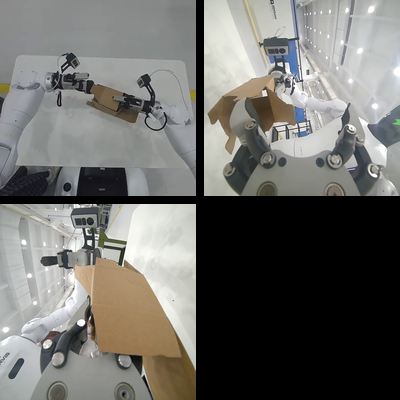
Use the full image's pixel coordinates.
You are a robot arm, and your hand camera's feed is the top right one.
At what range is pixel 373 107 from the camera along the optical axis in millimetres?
3832

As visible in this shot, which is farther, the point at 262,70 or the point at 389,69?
the point at 389,69

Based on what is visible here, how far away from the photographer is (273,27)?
234.4 cm

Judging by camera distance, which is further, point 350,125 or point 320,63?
point 320,63

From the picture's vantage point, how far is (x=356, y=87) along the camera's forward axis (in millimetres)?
4544

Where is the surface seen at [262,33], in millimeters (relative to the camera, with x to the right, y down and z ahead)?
(-1095, -1810, 2415)

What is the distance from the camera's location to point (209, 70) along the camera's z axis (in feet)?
0.840

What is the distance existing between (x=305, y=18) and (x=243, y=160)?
894.2 cm

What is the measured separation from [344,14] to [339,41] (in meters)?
1.192

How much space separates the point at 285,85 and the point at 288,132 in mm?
2457

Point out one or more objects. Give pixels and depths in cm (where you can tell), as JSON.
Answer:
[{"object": "blue wall panel", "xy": [297, 22]}, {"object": "high white ceiling", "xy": [374, 28], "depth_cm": 319.0}]

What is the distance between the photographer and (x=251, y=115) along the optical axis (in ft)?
0.290

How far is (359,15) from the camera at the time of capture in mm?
3571

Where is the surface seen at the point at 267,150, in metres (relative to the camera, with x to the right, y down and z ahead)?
(-0.026, 0.039, 0.064)

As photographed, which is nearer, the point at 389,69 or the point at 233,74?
the point at 233,74

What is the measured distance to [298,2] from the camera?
16.497ft

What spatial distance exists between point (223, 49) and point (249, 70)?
0.656 ft

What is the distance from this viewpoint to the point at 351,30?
4.160 m
